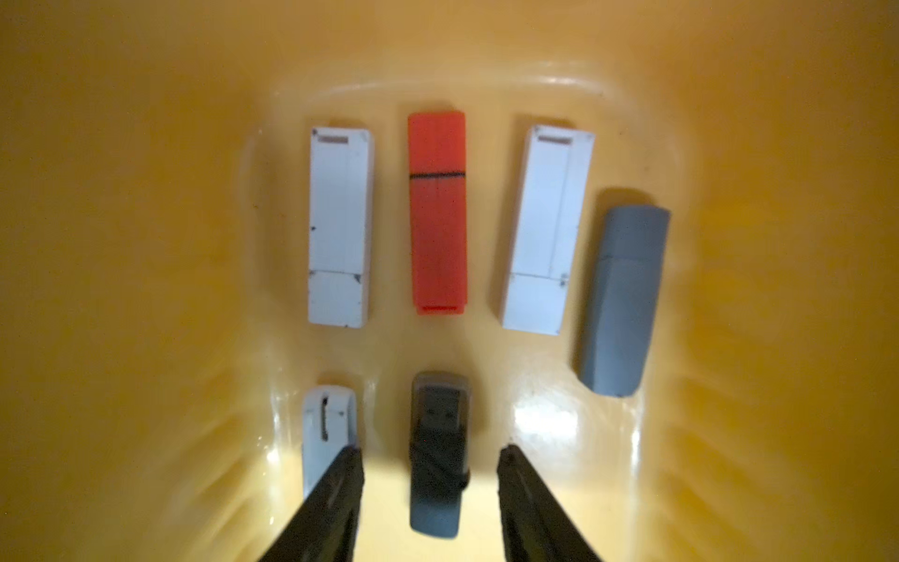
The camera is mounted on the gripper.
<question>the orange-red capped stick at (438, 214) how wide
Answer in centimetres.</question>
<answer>Approx. 1.7cm</answer>
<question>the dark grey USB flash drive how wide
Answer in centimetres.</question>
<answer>Approx. 1.8cm</answer>
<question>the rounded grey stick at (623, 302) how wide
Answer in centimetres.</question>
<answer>Approx. 2.0cm</answer>
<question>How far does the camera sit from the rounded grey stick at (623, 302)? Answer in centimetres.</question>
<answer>Approx. 9.6cm</answer>
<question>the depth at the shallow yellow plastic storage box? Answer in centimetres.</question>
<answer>Approx. 7.7cm</answer>
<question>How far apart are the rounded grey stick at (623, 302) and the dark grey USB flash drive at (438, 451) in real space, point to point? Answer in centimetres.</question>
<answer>Approx. 7.2cm</answer>
